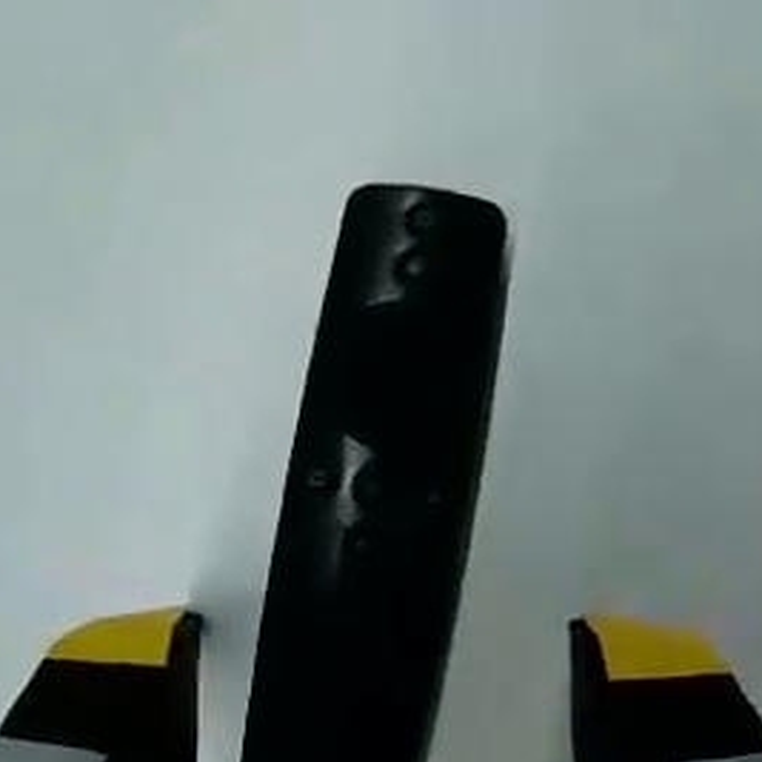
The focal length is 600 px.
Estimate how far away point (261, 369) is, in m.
0.136
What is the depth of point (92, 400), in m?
0.134
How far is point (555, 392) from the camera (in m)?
0.134
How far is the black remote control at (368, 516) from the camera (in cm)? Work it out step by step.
Physical span ~ 3.8 cm
Edges: (284, 501), (469, 535)
Apparent span = sqrt((469 - 284)**2 + (535 - 501)**2) = 188 px
Depth = focal length * physical span / apparent span = 600 * 3.8 / 188 = 12.1 cm
